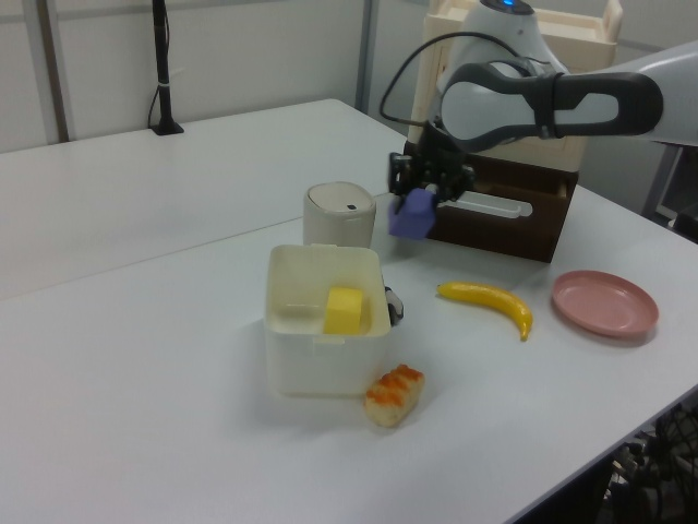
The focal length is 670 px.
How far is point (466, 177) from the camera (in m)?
1.02
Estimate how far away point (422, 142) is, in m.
0.96
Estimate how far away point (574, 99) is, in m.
0.68
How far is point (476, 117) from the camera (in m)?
0.75
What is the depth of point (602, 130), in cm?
67.1
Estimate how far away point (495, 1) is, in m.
0.82
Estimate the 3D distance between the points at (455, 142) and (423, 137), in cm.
5.0
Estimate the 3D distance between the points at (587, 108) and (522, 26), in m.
0.19
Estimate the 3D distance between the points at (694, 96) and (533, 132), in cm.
15.7
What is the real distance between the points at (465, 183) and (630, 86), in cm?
39.5
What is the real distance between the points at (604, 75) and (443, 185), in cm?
37.3
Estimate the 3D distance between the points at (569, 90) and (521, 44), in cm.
15.7
